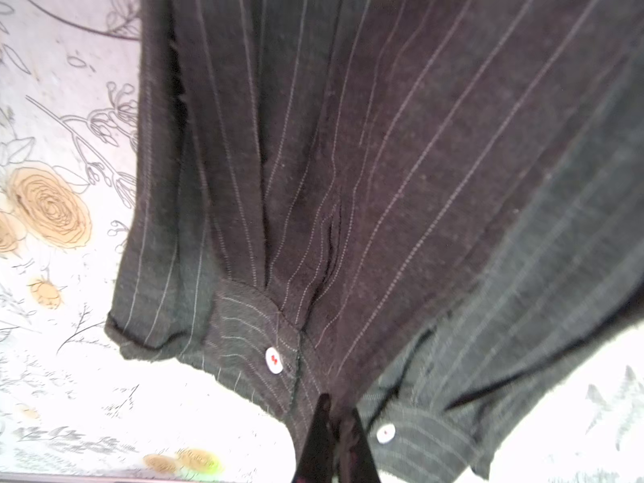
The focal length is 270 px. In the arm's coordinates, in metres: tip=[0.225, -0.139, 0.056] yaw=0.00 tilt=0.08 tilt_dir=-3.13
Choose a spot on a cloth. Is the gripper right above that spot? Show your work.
Cloth: at (622, 232)
Spot straight below the gripper: (341, 321)
Offset right in the image ≈ 0.094 m
Offset up in the image ≈ 0.053 m
Image right, in the arm's axes = (cos(yaw), sin(yaw)) = (cos(0.00), sin(0.00)) = (1.000, 0.000)
Image up, in the arm's axes = (-sin(yaw), cos(yaw)) = (0.000, 1.000)
Move = offset right × image right + offset up × image up = 0.094 × (1.000, 0.000) + 0.053 × (0.000, 1.000) = (0.094, 0.053) m
Goal = tip + move = (0.225, -0.139) + (0.094, 0.053) = (0.319, -0.086) m
Distance to move = √(0.094² + 0.053²) = 0.108 m
Lined up (within 0.02 m)? 0.108 ≥ 0.02, so no
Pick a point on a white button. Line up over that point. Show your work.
White button: at (271, 356)
Spot straight below the gripper: (341, 321)
Offset right in the image ≈ -0.037 m
Offset up in the image ≈ -0.021 m
Image right, in the arm's axes = (cos(yaw), sin(yaw)) = (cos(0.00), sin(0.00)) = (1.000, 0.000)
Image up, in the arm's axes = (-sin(yaw), cos(yaw)) = (0.000, 1.000)
Move = offset right × image right + offset up × image up = -0.037 × (1.000, 0.000) + (-0.021) × (0.000, 1.000) = (-0.037, -0.021) m
Goal = tip + move = (0.225, -0.139) + (-0.037, -0.021) = (0.188, -0.160) m
Distance to move = √((-0.037)² + (-0.021)²) = 0.043 m
Already lined up (within 0.02 m)? 0.043 ≥ 0.02, so no
